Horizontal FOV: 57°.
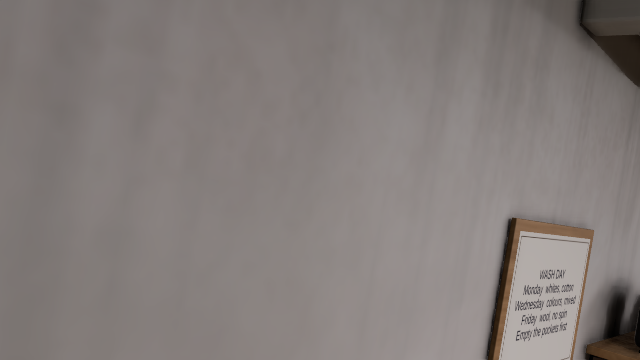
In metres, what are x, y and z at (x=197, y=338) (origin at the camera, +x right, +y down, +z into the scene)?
(-0.109, 0.141, 0.525)

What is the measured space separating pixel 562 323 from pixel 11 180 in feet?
3.56

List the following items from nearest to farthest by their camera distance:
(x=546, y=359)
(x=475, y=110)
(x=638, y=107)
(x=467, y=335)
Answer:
(x=475, y=110) → (x=467, y=335) → (x=546, y=359) → (x=638, y=107)

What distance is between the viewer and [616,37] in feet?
4.09

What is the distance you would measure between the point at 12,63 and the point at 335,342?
1.460 feet

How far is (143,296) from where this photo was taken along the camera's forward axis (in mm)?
479

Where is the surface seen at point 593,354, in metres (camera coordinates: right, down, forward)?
(0.618, 0.394, 1.332)

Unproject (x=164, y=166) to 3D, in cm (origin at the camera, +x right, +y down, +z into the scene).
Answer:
(-12.6, -1.1, 47.8)

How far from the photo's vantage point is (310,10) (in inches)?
22.74

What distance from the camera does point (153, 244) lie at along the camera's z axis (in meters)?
0.48

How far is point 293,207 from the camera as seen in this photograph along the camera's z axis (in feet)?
1.95

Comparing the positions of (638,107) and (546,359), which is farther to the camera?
(638,107)

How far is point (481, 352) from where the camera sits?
955mm

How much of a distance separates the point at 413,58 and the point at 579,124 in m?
0.59

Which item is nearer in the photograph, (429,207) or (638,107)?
(429,207)

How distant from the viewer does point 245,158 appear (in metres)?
0.54

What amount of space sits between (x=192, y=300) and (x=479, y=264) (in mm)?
534

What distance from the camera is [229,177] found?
0.53m

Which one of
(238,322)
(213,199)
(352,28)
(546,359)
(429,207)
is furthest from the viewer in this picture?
(546,359)

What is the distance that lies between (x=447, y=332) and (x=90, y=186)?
1.963 ft

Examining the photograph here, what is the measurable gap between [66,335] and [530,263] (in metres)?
0.81

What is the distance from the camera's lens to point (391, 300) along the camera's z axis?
29.32 inches

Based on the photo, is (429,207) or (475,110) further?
(475,110)
